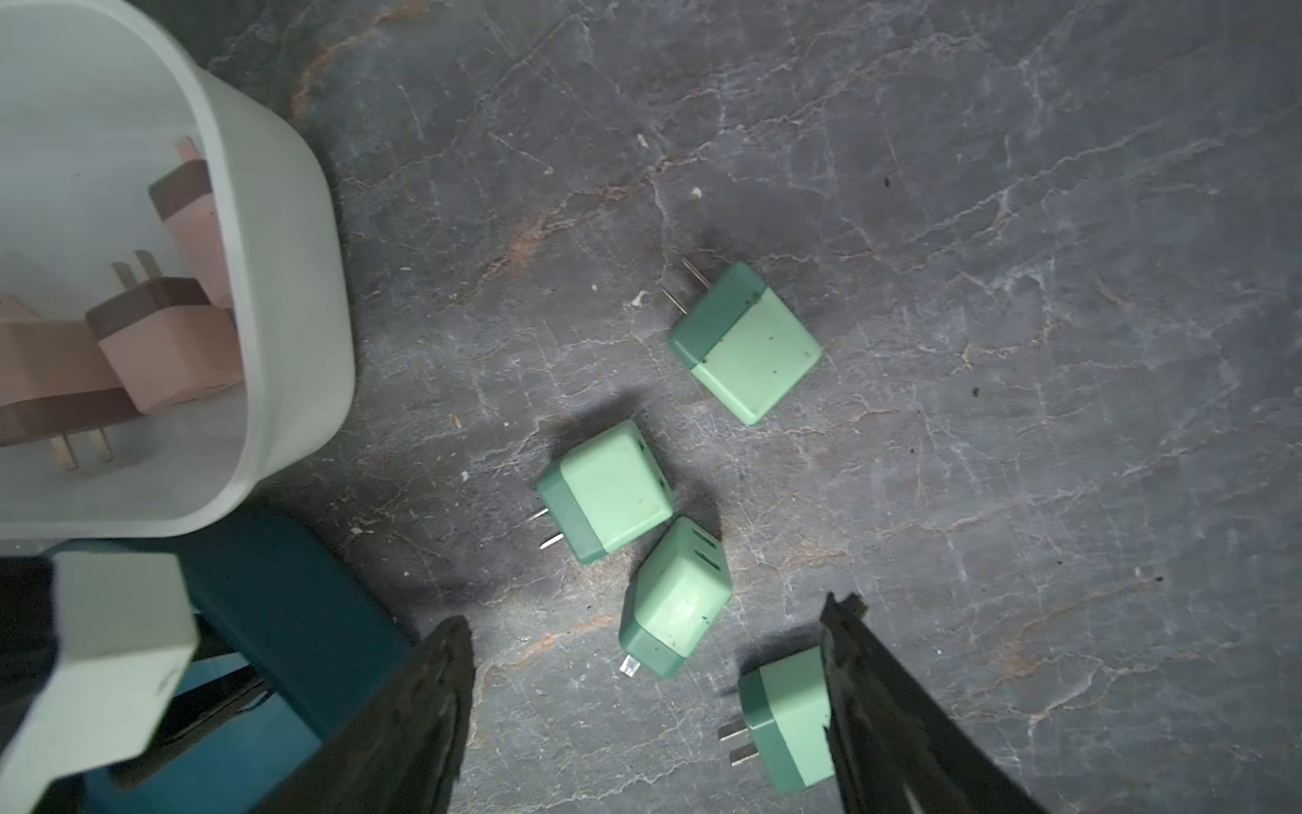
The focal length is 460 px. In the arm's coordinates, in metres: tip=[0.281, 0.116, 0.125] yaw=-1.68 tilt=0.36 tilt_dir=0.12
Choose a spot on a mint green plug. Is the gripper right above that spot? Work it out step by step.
Mint green plug: at (680, 591)
Going straight down, the gripper lands at: (663, 504)
Gap right in the image ≈ 0.007 m
Gap up in the image ≈ -0.027 m
Image right, in the arm's axes = (cos(yaw), sin(yaw)) = (cos(-1.68), sin(-1.68)) = (-0.109, -0.994)
Image up, in the arm's axes = (-sin(yaw), cos(yaw)) = (0.994, -0.109)
Move = gap right × image right + gap up × image up = 0.007 × (-0.109, -0.994) + (-0.027) × (0.994, -0.109) = (-0.028, -0.004) m
Goal = tip + move = (0.281, 0.116) + (-0.028, -0.004) = (0.253, 0.112) m
Distance to move = √((-0.028)² + (-0.004)²) = 0.028 m
Lined up (within 0.02 m)? 0.028 ≥ 0.02, so no
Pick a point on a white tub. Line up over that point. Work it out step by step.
White tub: at (106, 91)
Going straight down, the gripper lands at: (663, 504)
Gap right in the image ≈ -0.241 m
Gap up in the image ≈ 0.158 m
Image right, in the arm's axes = (cos(yaw), sin(yaw)) = (cos(-1.68), sin(-1.68)) = (-0.109, -0.994)
Image up, in the arm's axes = (-sin(yaw), cos(yaw)) = (0.994, -0.109)
Move = gap right × image right + gap up × image up = -0.241 × (-0.109, -0.994) + 0.158 × (0.994, -0.109) = (0.183, 0.222) m
Goal = tip + move = (0.281, 0.116) + (0.183, 0.222) = (0.464, 0.338) m
Distance to move = √(0.183² + 0.222²) = 0.288 m
Lined up before moving (within 0.02 m)? 0.288 ≥ 0.02, so no
